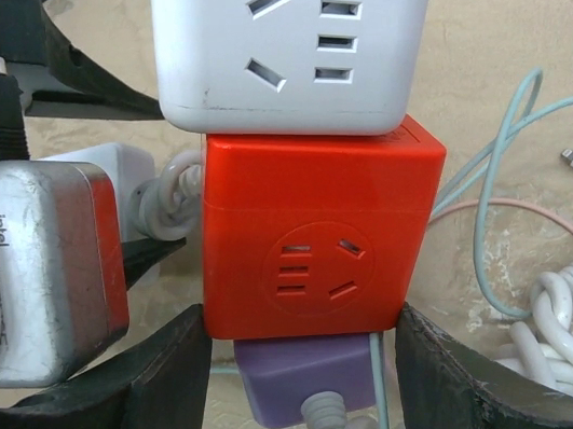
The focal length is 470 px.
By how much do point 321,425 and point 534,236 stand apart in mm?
150

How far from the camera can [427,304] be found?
233 mm

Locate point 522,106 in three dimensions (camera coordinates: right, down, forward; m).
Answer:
(0.127, -0.058, 0.246)

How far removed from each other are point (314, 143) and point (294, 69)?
16 mm

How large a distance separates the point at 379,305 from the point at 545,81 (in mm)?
194

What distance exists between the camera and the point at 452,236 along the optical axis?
23.9 centimetres

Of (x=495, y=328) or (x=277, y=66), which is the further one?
(x=495, y=328)

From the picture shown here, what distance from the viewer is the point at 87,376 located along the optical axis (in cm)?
8.8

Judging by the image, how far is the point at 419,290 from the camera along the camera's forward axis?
0.24 m

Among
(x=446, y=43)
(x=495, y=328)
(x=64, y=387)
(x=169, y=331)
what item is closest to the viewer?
(x=64, y=387)

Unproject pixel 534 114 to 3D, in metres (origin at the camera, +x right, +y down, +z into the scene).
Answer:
(0.123, -0.049, 0.227)

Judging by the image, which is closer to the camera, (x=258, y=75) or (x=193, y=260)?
(x=258, y=75)

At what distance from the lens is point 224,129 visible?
95 millimetres

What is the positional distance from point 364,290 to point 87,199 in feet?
0.23

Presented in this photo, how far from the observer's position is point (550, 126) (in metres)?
0.24

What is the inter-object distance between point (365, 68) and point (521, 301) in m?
0.17

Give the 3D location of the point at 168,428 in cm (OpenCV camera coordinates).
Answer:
(-2.3, 4.2, 9.0)

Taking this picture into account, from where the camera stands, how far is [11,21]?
133 millimetres

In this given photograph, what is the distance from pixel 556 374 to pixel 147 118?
21.1 cm

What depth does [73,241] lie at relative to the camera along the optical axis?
0.296 feet

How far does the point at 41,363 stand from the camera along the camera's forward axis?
0.09m

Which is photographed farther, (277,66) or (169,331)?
(169,331)

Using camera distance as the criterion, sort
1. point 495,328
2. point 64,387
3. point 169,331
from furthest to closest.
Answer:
1. point 495,328
2. point 169,331
3. point 64,387
